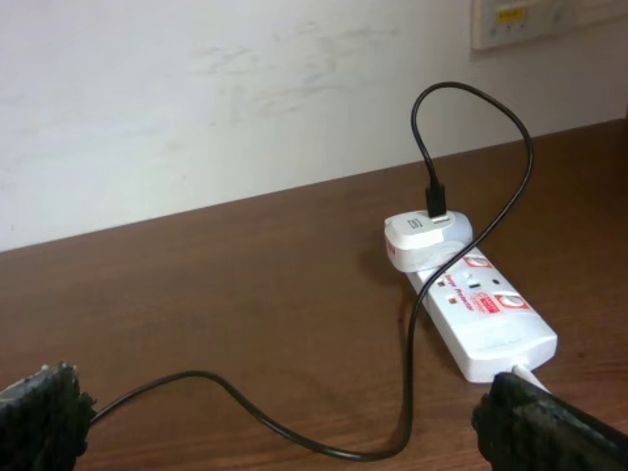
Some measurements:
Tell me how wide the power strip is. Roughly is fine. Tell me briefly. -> Around 4 inches across.
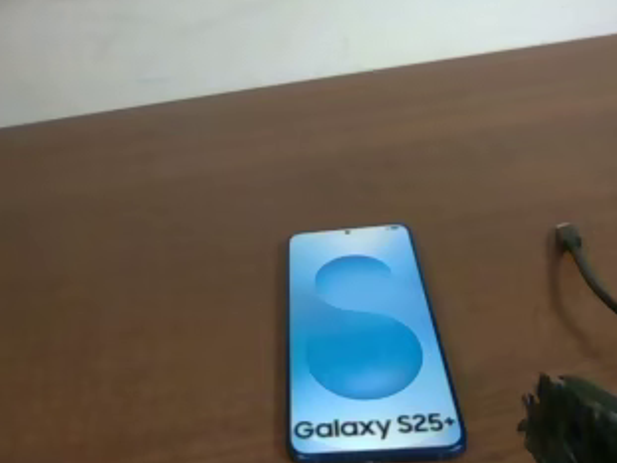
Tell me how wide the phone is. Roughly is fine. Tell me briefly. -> Around 3 inches across.
